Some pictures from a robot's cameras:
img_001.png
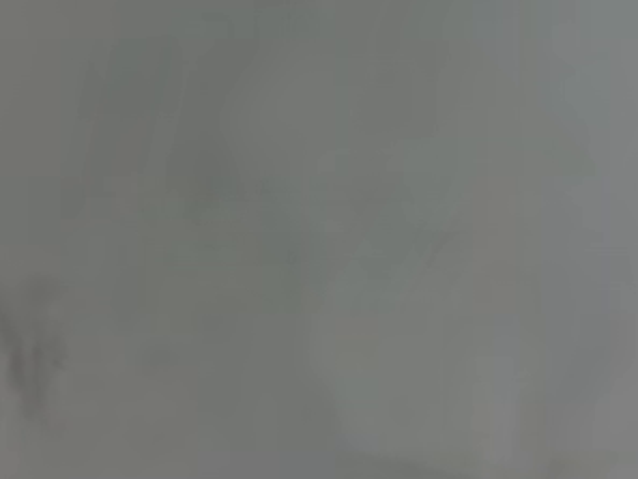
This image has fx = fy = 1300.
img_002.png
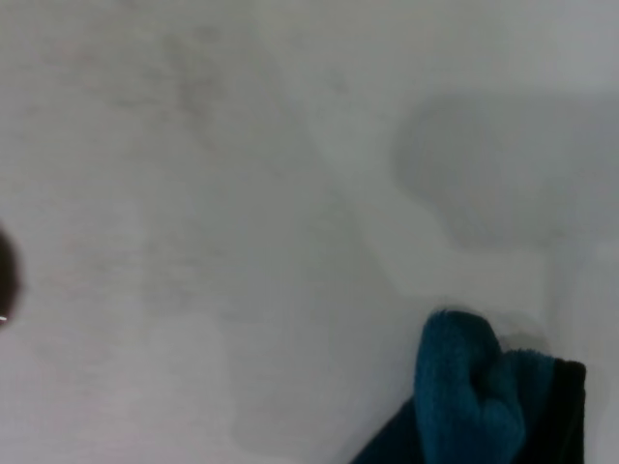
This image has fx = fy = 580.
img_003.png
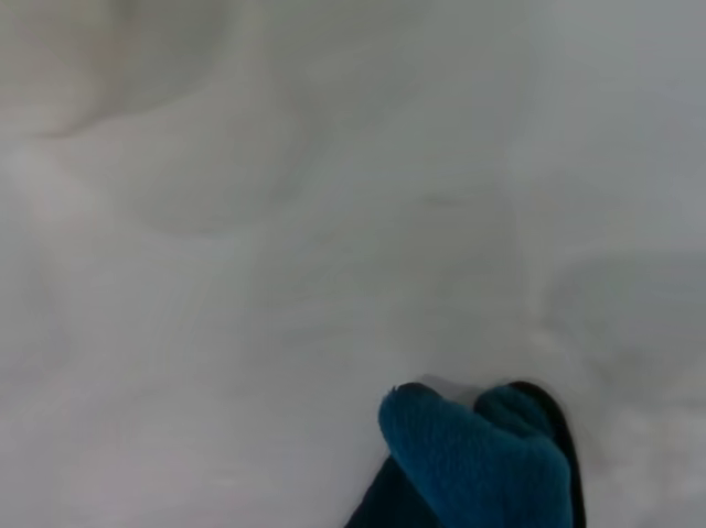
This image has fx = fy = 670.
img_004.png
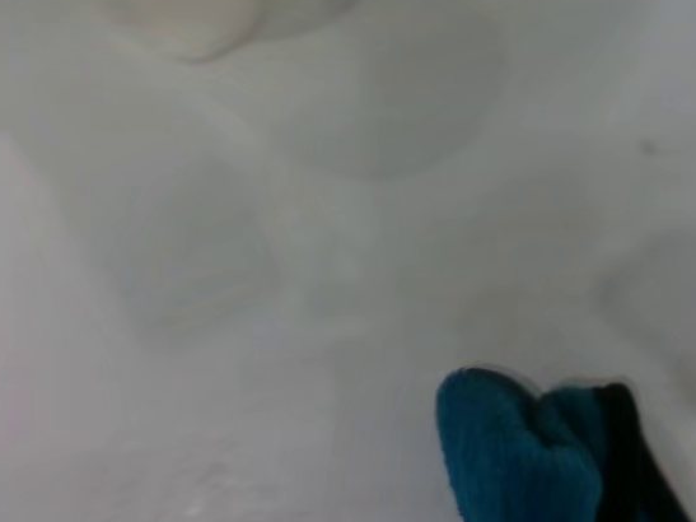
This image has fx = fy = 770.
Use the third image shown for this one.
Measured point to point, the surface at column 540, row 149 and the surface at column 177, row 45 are one hundred twenty-three millimetres apart.
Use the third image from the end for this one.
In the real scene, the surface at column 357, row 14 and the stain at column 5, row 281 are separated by one hundred forty-seven millimetres, point to point.
